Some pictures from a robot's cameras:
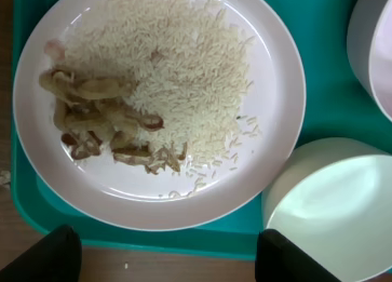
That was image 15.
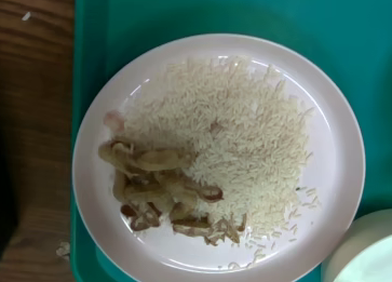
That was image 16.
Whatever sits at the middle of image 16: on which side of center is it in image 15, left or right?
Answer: left
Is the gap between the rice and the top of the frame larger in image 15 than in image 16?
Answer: no
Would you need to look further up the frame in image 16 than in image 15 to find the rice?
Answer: no
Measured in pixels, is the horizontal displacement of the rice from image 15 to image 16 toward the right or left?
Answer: right
